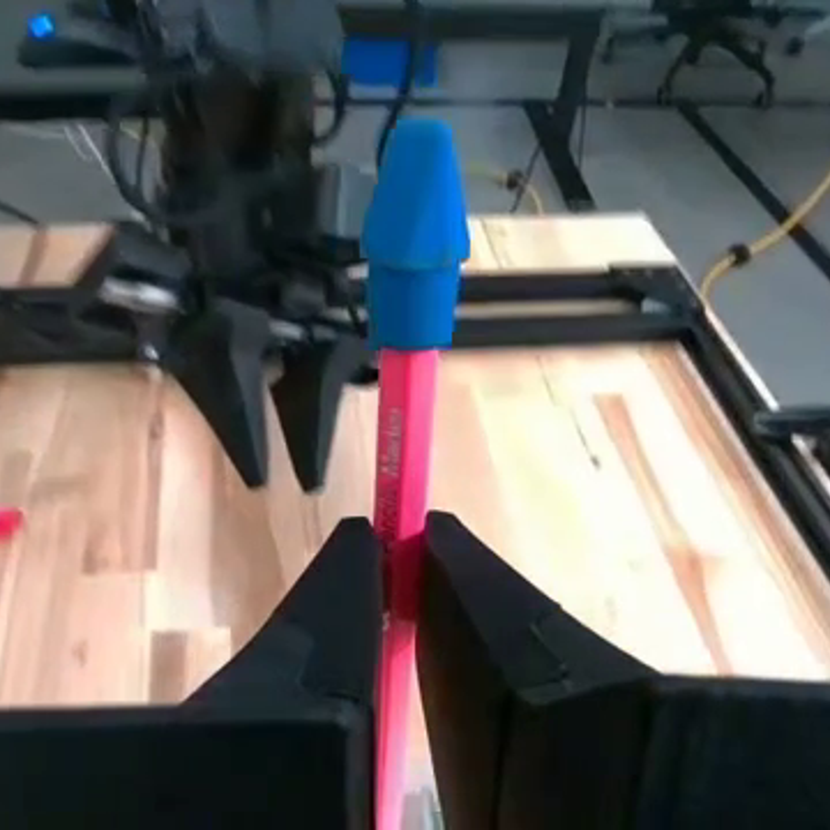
breadth of the blue cap seen at (x=413, y=240) (mm):
13
the blue cap seen at (x=413, y=240) long side (mm):
27
